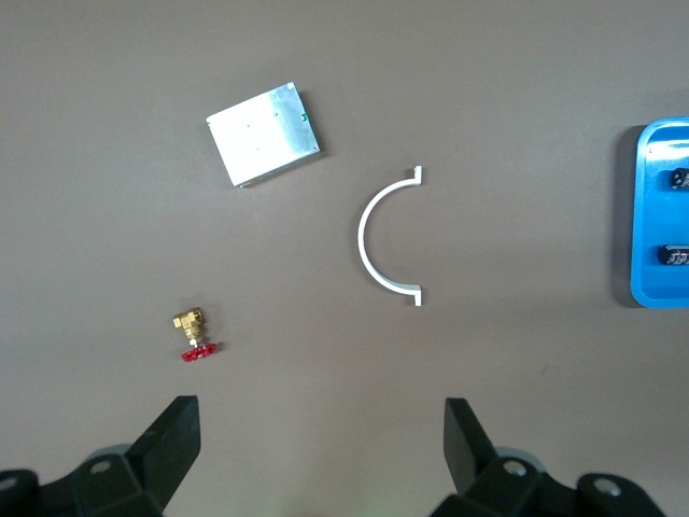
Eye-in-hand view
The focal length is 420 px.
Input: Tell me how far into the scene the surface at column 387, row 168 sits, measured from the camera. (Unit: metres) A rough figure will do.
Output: 0.61 m
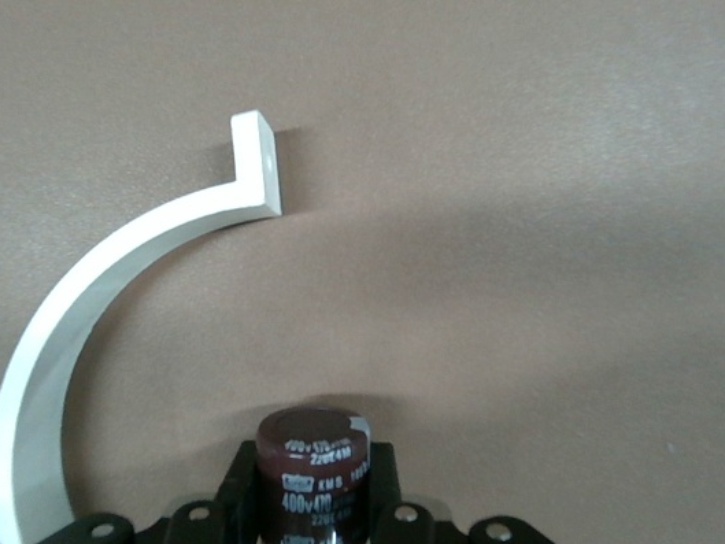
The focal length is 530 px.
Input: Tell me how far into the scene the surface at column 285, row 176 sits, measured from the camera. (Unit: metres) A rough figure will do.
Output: 0.16 m
